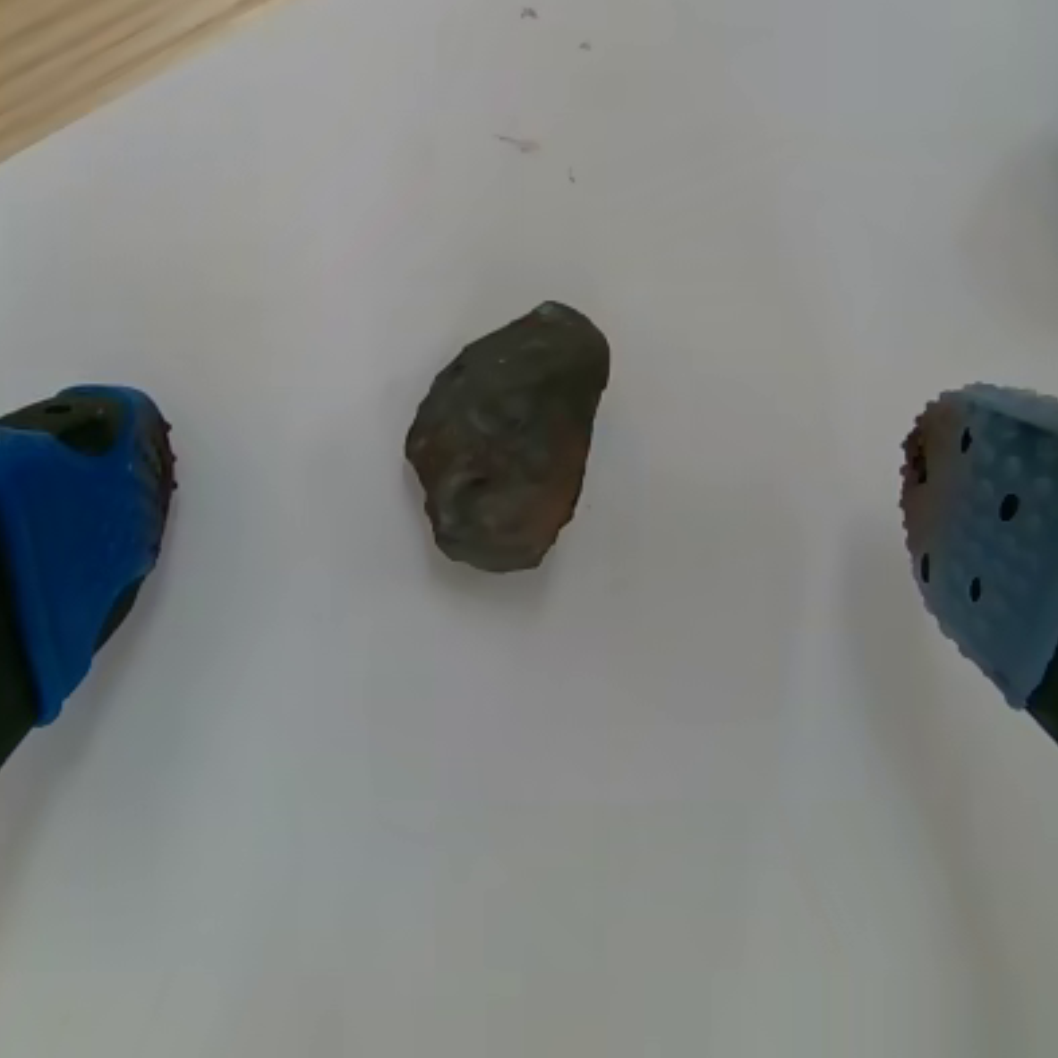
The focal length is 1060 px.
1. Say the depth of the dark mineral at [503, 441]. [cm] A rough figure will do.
11 centimetres
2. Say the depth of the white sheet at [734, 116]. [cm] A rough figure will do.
14 centimetres
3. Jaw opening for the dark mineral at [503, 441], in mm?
18 millimetres
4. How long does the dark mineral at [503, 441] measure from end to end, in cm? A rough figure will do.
3 centimetres
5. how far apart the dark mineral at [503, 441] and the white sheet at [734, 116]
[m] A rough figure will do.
0.06 metres
